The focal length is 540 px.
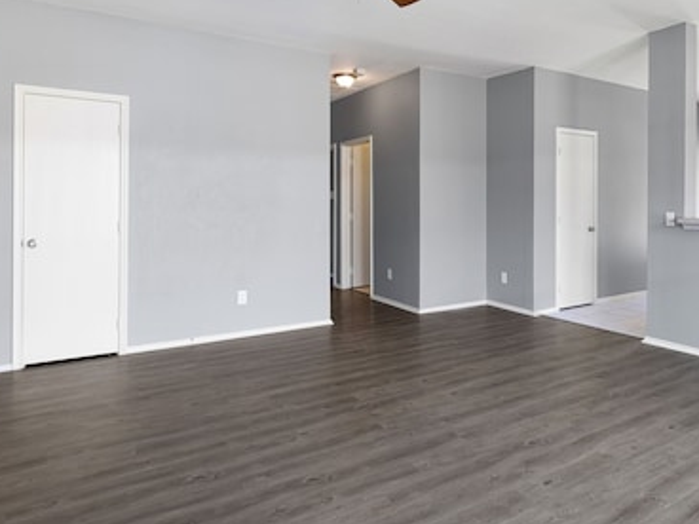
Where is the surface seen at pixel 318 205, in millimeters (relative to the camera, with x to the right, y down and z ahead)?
(-269, -554, 5264)

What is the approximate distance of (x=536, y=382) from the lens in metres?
3.59

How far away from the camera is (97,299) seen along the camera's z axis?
4.54 metres

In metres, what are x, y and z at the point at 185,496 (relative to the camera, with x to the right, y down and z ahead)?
(-0.65, 0.96, 2.47)

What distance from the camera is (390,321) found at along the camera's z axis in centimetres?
554

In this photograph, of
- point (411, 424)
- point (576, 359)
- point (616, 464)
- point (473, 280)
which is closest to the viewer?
point (616, 464)

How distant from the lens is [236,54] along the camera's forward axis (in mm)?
4769

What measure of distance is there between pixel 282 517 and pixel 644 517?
1410mm

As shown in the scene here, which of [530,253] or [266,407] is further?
[530,253]

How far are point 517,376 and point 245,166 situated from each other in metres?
2.91

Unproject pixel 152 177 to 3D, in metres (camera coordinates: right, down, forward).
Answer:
(-1.55, -0.71, 4.60)

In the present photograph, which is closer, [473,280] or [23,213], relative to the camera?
[23,213]

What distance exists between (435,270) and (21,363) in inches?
146

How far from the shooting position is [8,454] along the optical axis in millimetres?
2963

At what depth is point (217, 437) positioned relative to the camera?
9.96 ft

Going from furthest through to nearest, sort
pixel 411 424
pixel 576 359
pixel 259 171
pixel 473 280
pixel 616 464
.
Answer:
pixel 473 280, pixel 259 171, pixel 576 359, pixel 411 424, pixel 616 464

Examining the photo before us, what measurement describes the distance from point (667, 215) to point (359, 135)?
3.92m

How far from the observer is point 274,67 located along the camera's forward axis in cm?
493

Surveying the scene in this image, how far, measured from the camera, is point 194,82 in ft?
15.3

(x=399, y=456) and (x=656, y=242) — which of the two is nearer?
(x=399, y=456)

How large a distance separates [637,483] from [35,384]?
3.71m

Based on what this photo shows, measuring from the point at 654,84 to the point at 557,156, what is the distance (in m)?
1.49

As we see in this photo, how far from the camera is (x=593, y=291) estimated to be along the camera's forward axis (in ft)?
19.9
